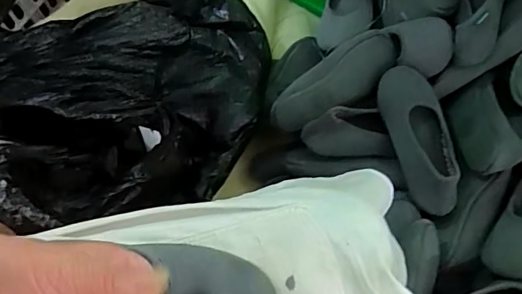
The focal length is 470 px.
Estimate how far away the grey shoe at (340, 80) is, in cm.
78.1
